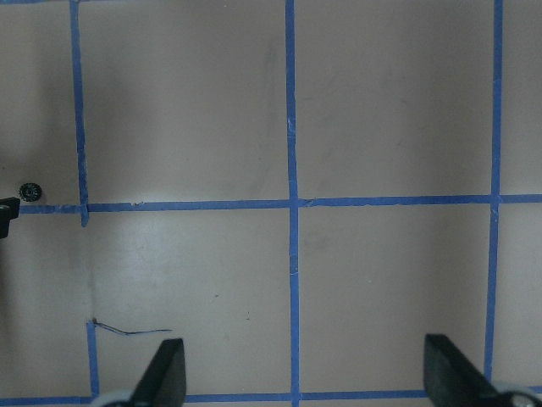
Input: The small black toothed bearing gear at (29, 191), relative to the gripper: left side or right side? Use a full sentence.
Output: The side of the gripper that the small black toothed bearing gear at (29, 191) is on is the left.
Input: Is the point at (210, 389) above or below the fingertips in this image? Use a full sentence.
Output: The point at (210, 389) appears below the fingertips in the image.
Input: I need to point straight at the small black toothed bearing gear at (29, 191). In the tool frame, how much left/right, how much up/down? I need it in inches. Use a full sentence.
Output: To center the small black toothed bearing gear at (29, 191) on the tool axis, the gripper moves 11.8 in to the left and 1.7 in up.
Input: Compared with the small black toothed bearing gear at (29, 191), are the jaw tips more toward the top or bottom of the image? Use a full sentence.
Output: The jaw tips are nearer the bottom of the image than the small black toothed bearing gear at (29, 191).
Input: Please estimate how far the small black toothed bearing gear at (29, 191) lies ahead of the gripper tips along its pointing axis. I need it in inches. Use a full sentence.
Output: Only counting the approach direction, the small black toothed bearing gear at (29, 191) is forward of the fingertip plane by 11.8 in.
